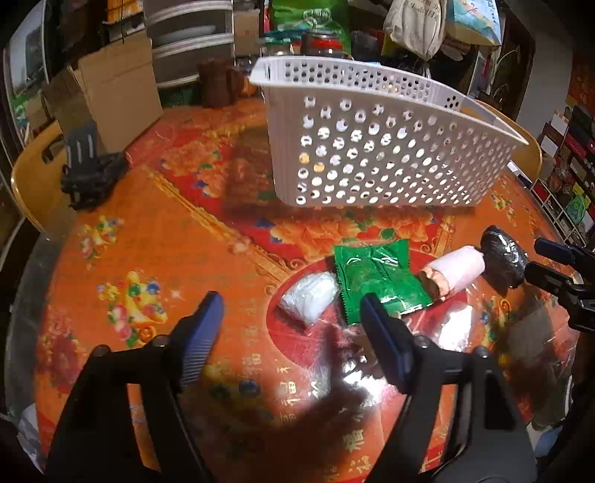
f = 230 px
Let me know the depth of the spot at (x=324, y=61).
0.252m
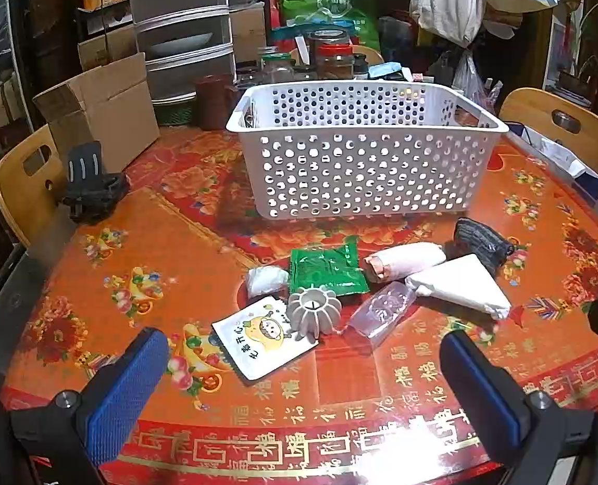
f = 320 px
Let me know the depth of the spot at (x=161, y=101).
0.662m
